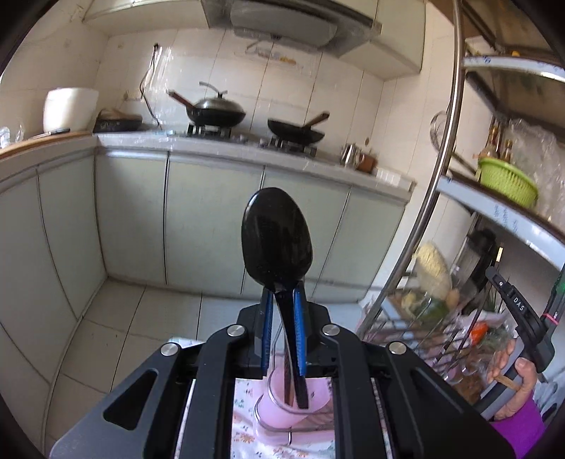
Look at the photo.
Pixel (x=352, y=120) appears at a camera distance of 1315 millimetres.
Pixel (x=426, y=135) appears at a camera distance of 882 millimetres.
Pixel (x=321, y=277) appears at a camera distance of 1143 millimetres.
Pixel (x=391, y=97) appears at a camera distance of 1138 millimetres.
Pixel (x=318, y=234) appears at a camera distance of 1013 millimetres.
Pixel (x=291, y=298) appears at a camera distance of 111 millimetres.
